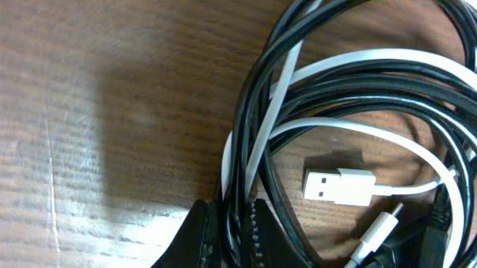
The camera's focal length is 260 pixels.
Which horizontal and vertical shift centers the end effector on the white USB plug at [340, 185]? [metres] Roughly is fine. -> I'd say 0.04 meters to the right and 0.00 meters up.
Does the TCP fall short of the white USB plug at [340, 185] after 0.03 meters along its heading? -> Nope
